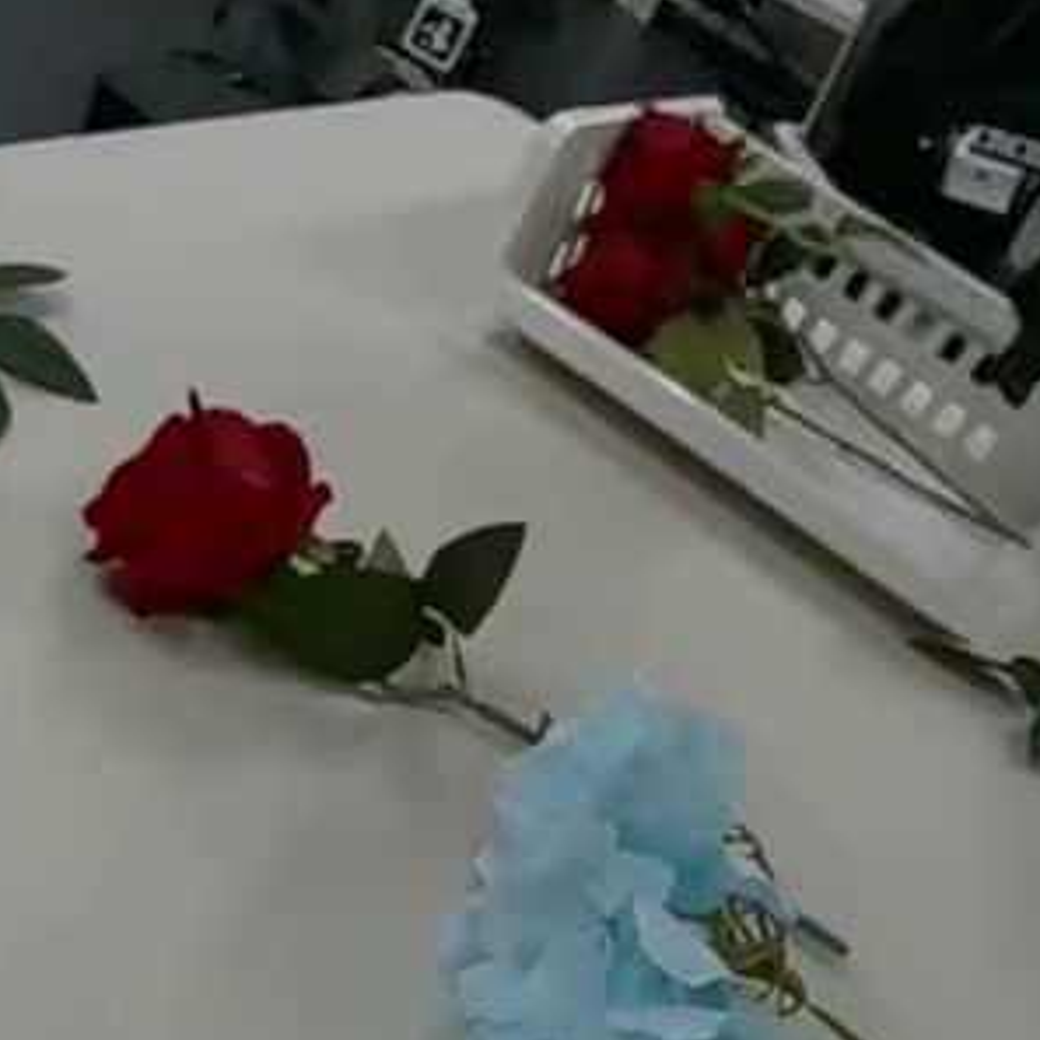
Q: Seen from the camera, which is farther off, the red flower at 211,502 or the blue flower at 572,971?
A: the red flower
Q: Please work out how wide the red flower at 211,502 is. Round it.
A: 0.08 meters
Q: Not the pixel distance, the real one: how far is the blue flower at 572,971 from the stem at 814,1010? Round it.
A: 0.10 meters
